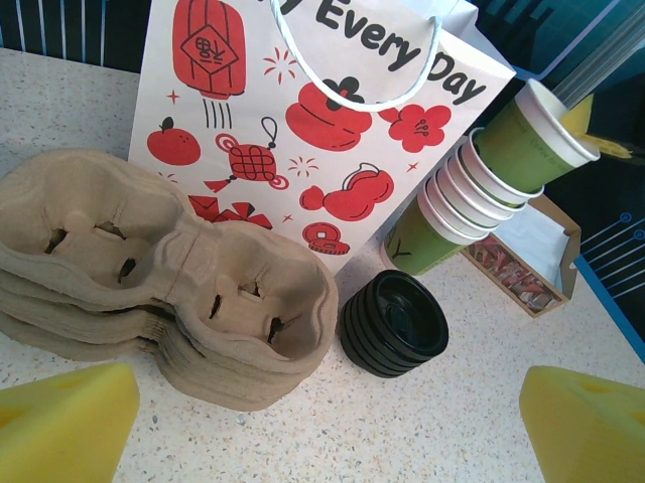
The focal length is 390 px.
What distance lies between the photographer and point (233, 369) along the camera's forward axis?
23.4cm

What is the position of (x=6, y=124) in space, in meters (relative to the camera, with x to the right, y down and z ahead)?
(-0.296, -0.109, 0.363)

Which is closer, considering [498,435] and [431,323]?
[431,323]

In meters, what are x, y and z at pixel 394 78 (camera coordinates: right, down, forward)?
(0.044, -0.100, 0.241)

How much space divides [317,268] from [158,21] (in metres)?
0.187

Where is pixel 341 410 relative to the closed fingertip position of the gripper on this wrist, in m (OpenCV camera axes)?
(0.015, 0.117, 0.256)

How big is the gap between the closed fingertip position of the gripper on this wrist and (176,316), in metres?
0.164

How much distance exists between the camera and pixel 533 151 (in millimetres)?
322

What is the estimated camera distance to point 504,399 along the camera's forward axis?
44.0cm

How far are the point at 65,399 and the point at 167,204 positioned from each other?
0.213m

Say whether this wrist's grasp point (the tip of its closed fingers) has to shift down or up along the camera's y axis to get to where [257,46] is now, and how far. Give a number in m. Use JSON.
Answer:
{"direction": "up", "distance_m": 0.148}

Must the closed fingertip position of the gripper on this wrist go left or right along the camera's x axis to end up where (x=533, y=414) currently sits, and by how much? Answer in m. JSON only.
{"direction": "right", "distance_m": 0.047}

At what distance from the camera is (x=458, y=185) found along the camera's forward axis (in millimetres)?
369

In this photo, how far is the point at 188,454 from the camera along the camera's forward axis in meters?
0.279

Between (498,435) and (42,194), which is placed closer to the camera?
(42,194)

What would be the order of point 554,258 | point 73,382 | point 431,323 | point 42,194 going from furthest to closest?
point 554,258
point 431,323
point 42,194
point 73,382

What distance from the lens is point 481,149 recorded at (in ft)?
1.169

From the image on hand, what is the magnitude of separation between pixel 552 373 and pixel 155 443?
279 millimetres

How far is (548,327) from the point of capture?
555 mm

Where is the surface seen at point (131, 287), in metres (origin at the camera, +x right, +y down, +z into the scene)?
(-0.114, 0.028, 0.234)

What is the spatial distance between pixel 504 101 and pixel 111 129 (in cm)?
67.9

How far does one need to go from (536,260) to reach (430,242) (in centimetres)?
28.3

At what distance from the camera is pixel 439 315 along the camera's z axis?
1.246ft

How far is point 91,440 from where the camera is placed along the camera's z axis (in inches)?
3.05

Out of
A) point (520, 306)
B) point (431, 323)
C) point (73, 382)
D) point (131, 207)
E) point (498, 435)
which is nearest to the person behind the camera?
point (73, 382)

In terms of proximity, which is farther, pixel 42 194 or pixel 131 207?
pixel 131 207

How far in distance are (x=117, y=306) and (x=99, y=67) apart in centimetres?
37.8
